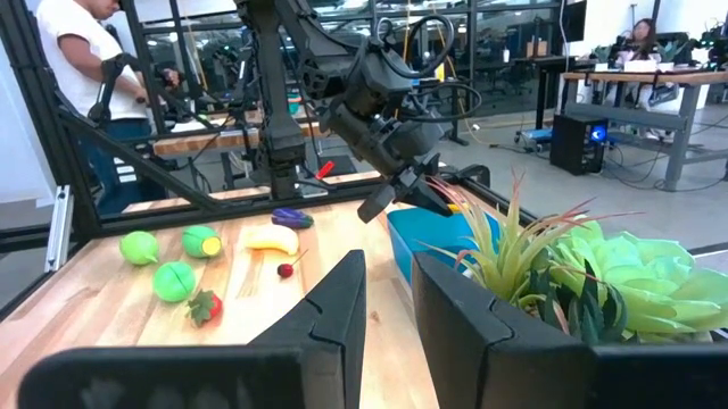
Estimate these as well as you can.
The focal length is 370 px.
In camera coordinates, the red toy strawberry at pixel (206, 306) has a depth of 419 mm.
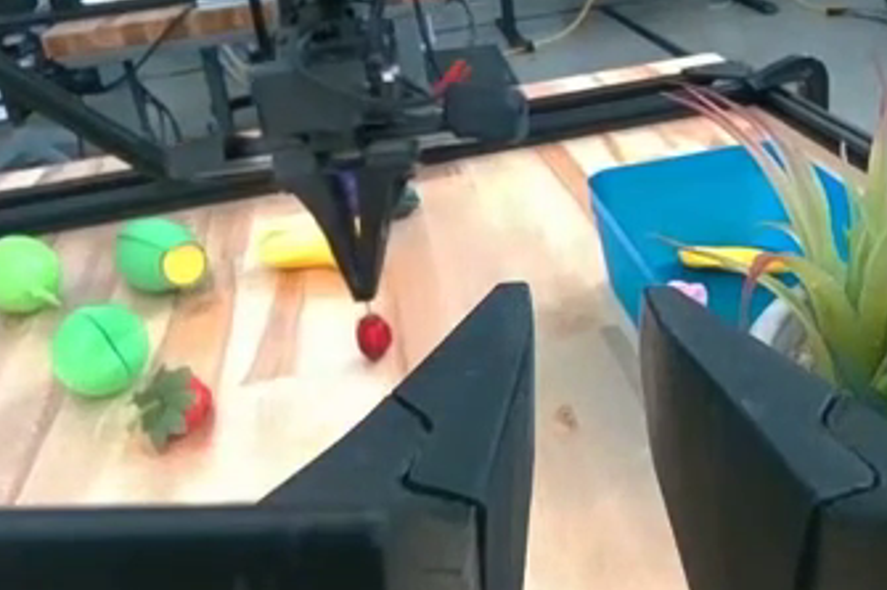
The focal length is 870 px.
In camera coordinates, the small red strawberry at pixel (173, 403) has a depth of 422 mm.
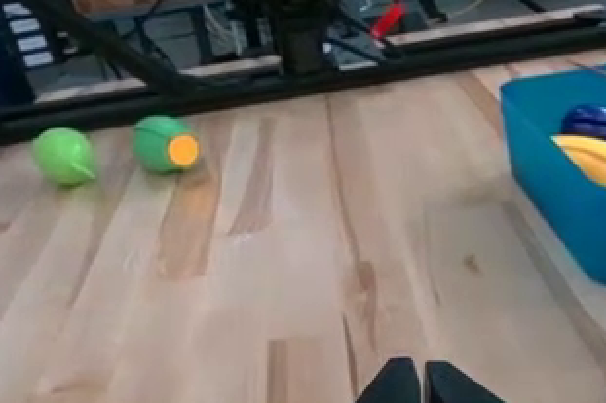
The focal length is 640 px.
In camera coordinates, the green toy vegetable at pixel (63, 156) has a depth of 566 mm.
